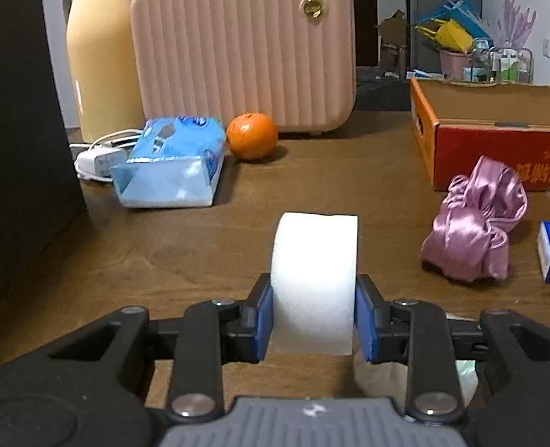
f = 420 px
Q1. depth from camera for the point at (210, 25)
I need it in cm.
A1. ~49.2 centimetres.

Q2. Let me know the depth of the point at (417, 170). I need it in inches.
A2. ~17.8 inches.

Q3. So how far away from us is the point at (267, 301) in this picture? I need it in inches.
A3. ~5.2 inches.

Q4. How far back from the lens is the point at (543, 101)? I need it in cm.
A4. ~52.0 centimetres.

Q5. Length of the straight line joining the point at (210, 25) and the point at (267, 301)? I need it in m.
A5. ~0.463 metres.

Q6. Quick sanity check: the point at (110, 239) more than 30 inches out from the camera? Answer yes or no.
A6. No.

